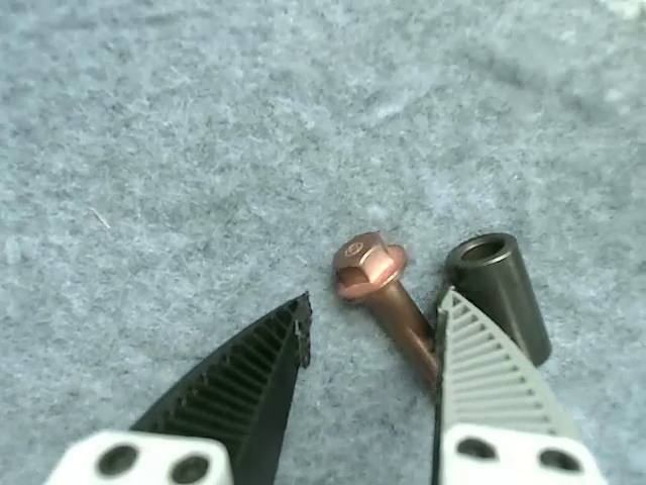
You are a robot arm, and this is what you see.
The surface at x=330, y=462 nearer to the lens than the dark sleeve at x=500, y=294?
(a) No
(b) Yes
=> a
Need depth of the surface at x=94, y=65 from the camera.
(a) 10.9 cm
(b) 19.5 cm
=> a
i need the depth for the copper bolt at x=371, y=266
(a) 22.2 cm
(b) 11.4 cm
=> b
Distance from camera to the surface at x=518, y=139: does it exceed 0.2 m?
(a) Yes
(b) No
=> b
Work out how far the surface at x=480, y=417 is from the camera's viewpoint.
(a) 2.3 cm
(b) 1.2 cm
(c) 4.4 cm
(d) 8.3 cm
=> d
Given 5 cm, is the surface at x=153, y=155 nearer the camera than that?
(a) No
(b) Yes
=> a
